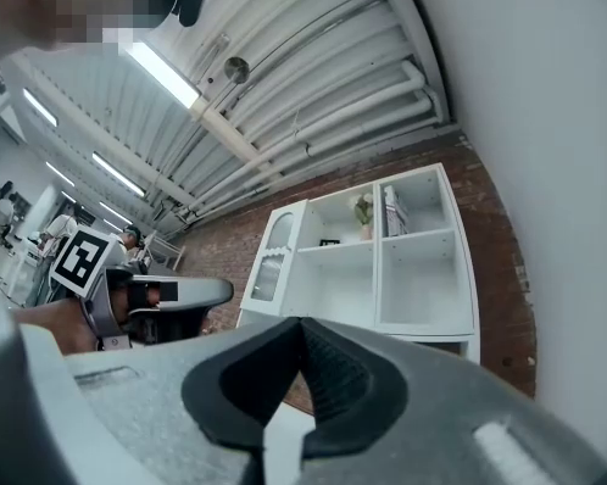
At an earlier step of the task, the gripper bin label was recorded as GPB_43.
<question>Which would the camera see as farther away: point (321, 271) or the white shelf at (418, 235)?</question>
<answer>point (321, 271)</answer>
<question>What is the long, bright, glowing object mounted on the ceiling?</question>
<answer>It is a tube-style ceiling light.</answer>
<question>How far is point (446, 143) to the white shelf at (418, 235), in m?</question>
<answer>approximately 0.98 metres</answer>
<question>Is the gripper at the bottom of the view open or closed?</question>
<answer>The gripper is open, as there is a gap between its two black fingers.</answer>
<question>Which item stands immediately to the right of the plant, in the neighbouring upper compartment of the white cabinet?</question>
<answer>A group of upright books or magazines stands in the compartment to the right of the plant.</answer>
<question>Taking depth into account, what's the distance between point (198, 165) and point (257, 177), in m?</question>
<answer>approximately 1.37 metres</answer>
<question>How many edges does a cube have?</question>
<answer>Twelve edges</answer>
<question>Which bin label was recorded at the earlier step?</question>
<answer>The recorded bin label was GPB_43.</answer>
